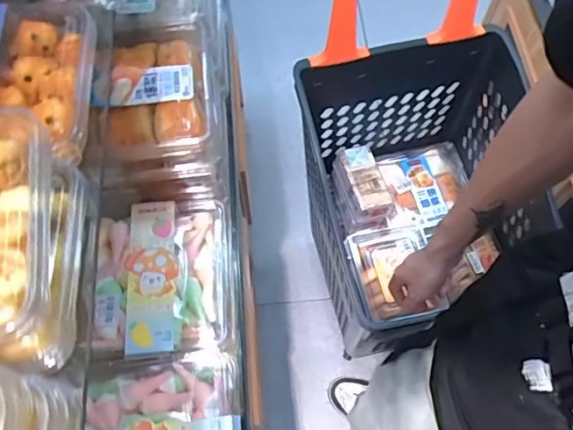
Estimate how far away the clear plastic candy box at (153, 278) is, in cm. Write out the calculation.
Edge pixels: (163, 201), (163, 353)
Actual size ≈ 20.1 cm
Size in the image = 353 − 201 = 152 px
Focal length ≈ 520 px
Depth = focal length × actual size / size in the image = 520 × 20.1 / 152 = 68.8 cm
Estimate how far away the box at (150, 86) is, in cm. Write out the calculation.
Edge pixels: (166, 29), (166, 156)
Actual size ≈ 16.1 cm
Size in the image = 156 − 29 = 127 px
Depth = focal length × actual size / size in the image = 520 × 16.1 / 127 = 65.9 cm
